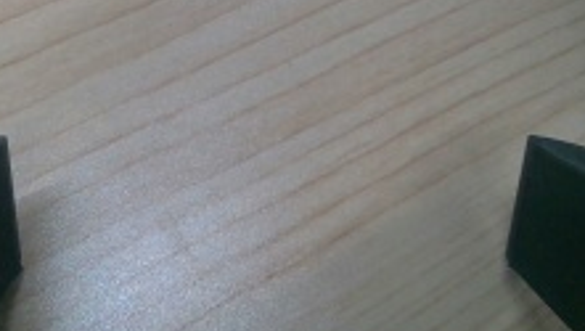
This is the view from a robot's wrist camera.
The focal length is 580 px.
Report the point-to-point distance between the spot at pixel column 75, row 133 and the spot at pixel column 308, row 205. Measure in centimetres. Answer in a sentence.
The direct distance between the spot at pixel column 75, row 133 and the spot at pixel column 308, row 205 works out to 4.9 cm.
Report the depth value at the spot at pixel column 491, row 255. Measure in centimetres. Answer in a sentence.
Relative to the camera, the spot at pixel column 491, row 255 sits at a depth of 11.7 cm.
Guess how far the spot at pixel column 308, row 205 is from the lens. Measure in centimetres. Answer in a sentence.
The camera is separated from the spot at pixel column 308, row 205 by 11.4 cm.
